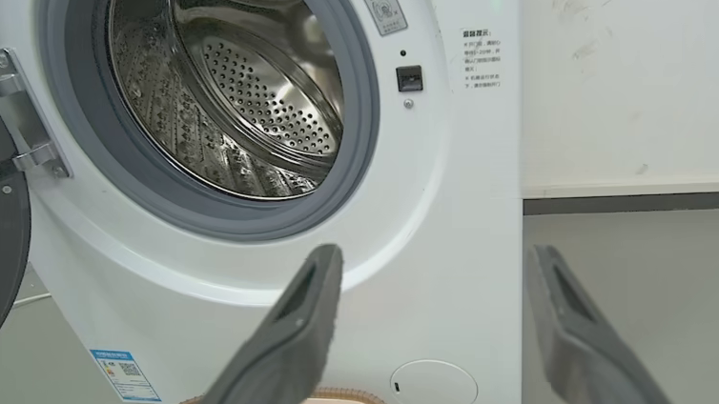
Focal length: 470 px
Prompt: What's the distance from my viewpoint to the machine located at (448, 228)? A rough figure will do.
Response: 47 cm

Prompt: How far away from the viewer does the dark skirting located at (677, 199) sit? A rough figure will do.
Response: 98 cm

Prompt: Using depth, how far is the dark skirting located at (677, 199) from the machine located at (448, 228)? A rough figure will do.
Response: 80 cm

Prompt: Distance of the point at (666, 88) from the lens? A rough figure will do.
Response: 88 cm

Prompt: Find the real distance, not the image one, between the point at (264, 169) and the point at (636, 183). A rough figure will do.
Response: 79 cm

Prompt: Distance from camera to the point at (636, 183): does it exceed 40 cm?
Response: Yes

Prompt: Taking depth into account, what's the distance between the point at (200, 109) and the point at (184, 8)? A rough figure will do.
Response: 16 cm

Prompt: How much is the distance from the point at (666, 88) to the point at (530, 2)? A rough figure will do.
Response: 32 cm

